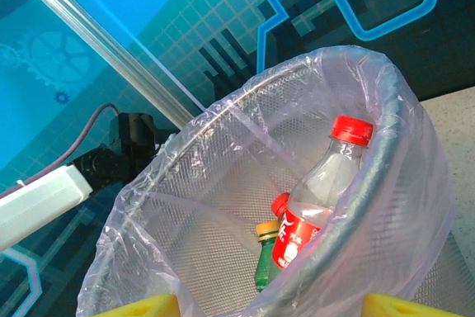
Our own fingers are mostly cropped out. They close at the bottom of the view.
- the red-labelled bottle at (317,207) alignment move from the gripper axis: 4 centimetres to the right / 5 centimetres down
